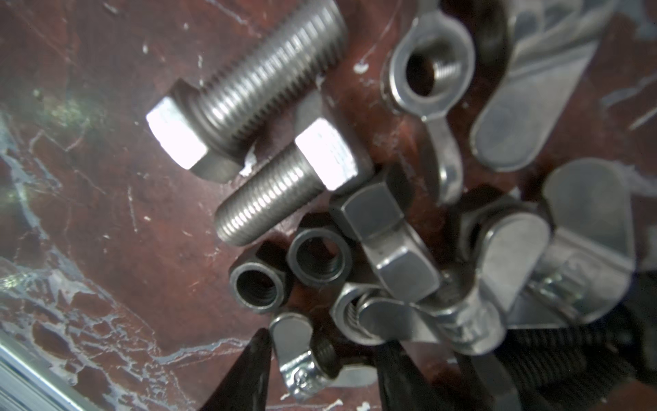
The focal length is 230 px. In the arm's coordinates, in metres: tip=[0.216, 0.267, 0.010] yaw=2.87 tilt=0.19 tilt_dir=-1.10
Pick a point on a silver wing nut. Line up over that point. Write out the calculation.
Silver wing nut: at (301, 359)
Going straight down, the gripper lands at: (322, 338)
Error right in the picture: about -0.006 m
Error up in the picture: about 0.003 m
Picture right, in the arm's axes = (cos(yaw), sin(yaw)) = (cos(2.87), sin(2.87)) = (-0.963, 0.268)
Picture up, in the arm's axes = (-sin(yaw), cos(yaw)) = (-0.268, -0.963)
Move = error right * picture right + error up * picture up = -0.006 * (-0.963, 0.268) + 0.003 * (-0.268, -0.963) = (0.005, -0.004) m
Target = tip + move = (0.216, 0.267) + (0.005, -0.004) = (0.221, 0.263) m
Distance to move = sqrt(0.005^2 + (-0.004)^2) = 0.006 m
Lined up already (within 0.02 m)? 0.006 < 0.02, so yes
